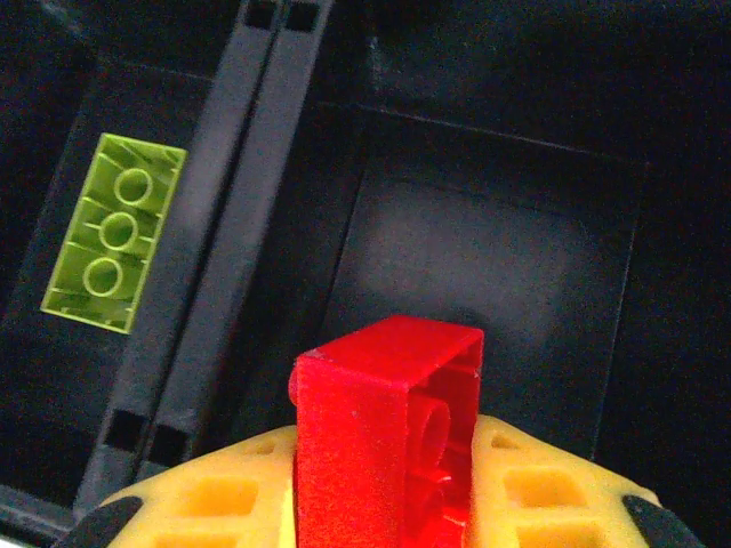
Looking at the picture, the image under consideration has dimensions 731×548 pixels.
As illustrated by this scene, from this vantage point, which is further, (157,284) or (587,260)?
(587,260)

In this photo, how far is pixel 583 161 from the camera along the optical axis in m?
0.16

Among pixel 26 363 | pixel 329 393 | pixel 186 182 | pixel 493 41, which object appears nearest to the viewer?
pixel 329 393

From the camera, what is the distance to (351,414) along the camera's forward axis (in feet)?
0.23

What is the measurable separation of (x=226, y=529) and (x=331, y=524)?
2.1 centimetres

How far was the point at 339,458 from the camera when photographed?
0.07 meters

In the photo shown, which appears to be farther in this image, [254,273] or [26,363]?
[26,363]

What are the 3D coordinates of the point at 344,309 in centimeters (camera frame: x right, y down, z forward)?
(-0.8, 1.1, 15.9)

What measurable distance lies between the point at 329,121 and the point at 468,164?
0.07 m

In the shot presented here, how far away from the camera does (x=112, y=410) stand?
0.275ft

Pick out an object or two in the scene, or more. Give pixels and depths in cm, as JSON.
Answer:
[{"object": "held red brick", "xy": [383, 400], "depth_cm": 6.7}]

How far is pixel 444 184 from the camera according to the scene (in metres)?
0.16

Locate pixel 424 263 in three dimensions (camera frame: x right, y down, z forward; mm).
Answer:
(21, -6, 160)

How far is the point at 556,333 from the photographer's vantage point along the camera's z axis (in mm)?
151

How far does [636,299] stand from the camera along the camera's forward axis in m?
0.14

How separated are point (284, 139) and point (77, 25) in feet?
0.45

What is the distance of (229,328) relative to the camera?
8.5 cm

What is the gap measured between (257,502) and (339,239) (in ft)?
0.35
